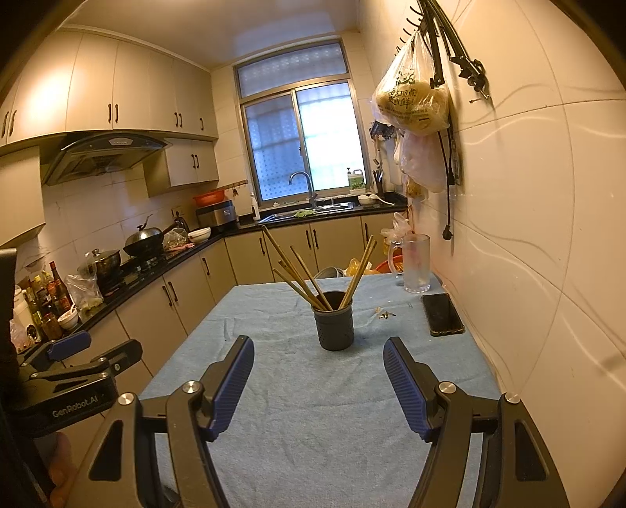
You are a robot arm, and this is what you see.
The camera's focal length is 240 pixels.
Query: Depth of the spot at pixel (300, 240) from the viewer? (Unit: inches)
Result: 68.9in
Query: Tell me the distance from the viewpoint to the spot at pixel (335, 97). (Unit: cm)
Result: 182.6cm
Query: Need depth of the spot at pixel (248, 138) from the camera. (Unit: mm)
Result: 2076mm
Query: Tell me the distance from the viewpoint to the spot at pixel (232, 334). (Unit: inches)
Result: 22.8in
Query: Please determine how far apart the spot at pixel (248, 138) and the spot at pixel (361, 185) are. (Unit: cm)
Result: 123.8cm
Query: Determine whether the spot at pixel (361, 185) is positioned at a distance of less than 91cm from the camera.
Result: no
